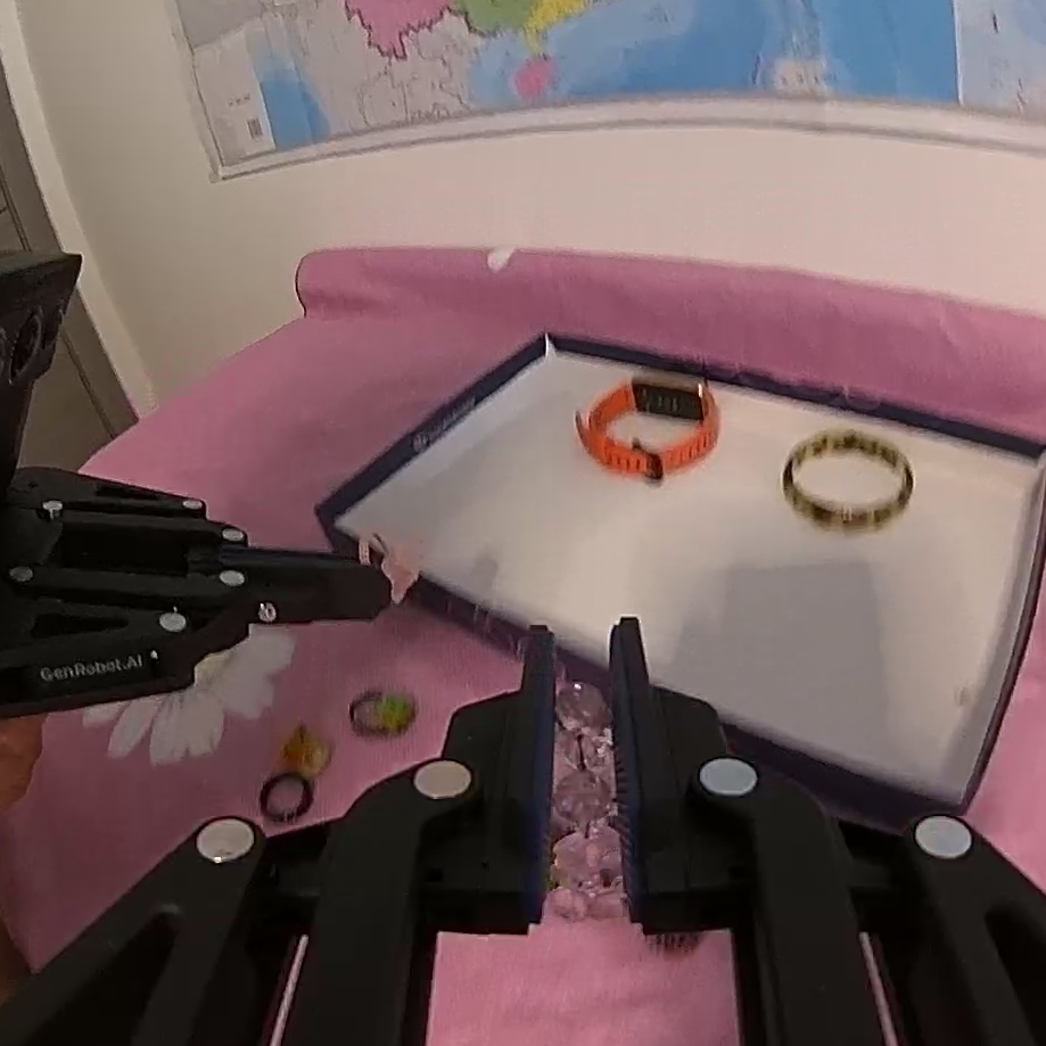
the orange watch depth (millimetres): 368
the orange watch width, estimated (millimetres): 70
